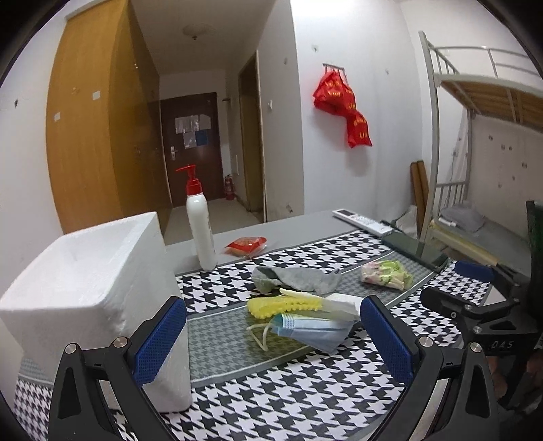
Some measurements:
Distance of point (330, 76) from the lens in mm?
1110 millimetres
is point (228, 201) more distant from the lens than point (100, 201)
yes
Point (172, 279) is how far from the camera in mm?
246 millimetres
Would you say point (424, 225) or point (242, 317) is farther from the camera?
point (424, 225)
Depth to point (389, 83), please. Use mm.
1339 millimetres
